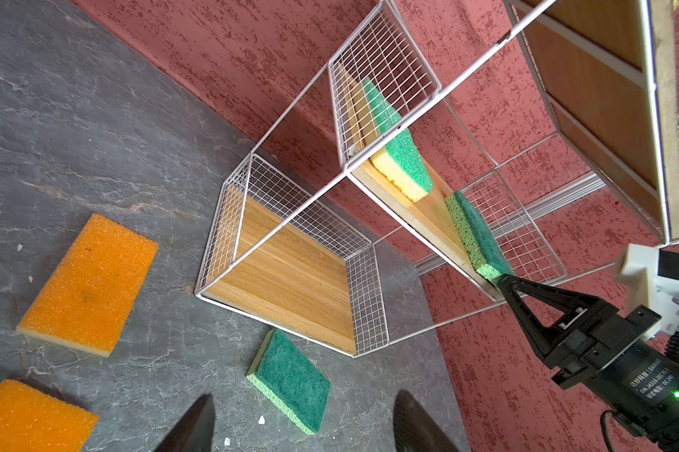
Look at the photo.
Input: what length is the orange sponge at column 79, row 311
(Unit: centimetres) Round it.
Output: Roughly 12 centimeters
Input: From the camera's point of view, which is nearer: the orange sponge at column 79, row 311 or the rectangular green sponge at column 487, row 258?
Output: The orange sponge
Input: Estimate the distance that separates the rectangular green sponge at column 487, row 258 and the orange sponge at column 79, row 311. (Unit: centimetres) Round it.
Output: Roughly 40 centimeters
